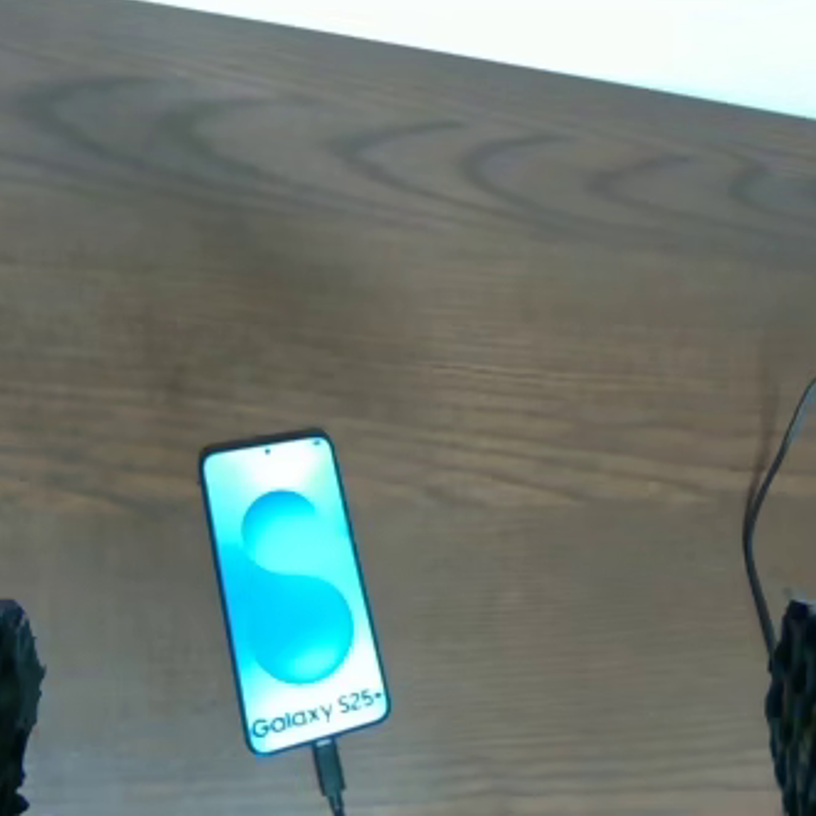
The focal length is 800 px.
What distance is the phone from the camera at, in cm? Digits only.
42.3

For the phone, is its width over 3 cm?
Yes.

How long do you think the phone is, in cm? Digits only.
16.0

